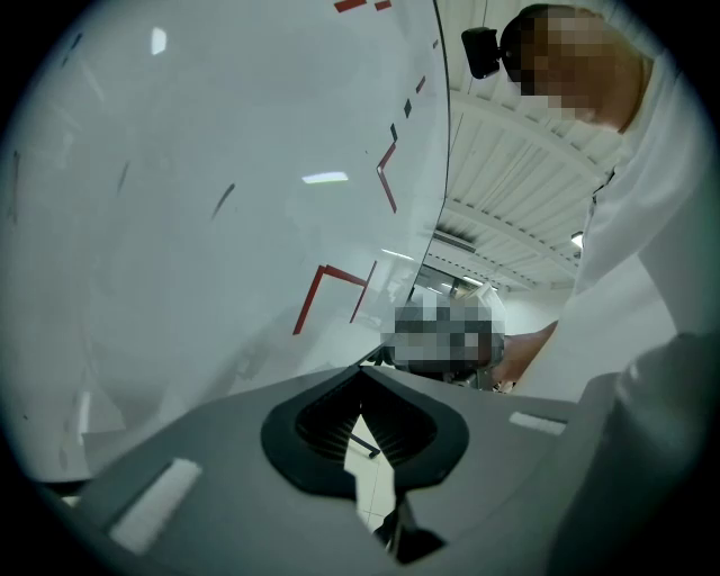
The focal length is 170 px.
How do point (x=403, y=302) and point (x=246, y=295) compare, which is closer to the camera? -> Point (x=246, y=295).
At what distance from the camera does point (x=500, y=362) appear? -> 16.7 cm.
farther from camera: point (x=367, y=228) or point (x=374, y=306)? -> Point (x=374, y=306).
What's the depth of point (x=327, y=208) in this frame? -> 14.8 cm.
